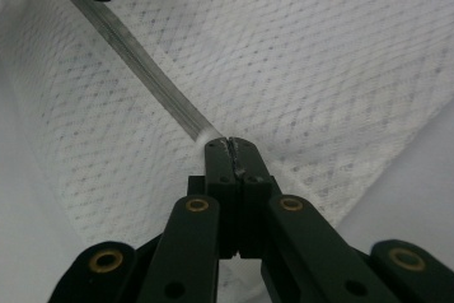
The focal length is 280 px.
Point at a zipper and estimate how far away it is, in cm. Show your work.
Pixel: (146, 70)
Opposite edges: (136, 76), (153, 61)
Span in the image = sqrt((153 - 136)^2 + (76 - 61)^2) = 23 px
Real span ≈ 1.3 cm
Depth = focal length * real span / span in the image = 280 * 1.3 / 23 = 15.8 cm
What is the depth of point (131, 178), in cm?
12.9
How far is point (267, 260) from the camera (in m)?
0.074
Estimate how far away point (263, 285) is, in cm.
8.7
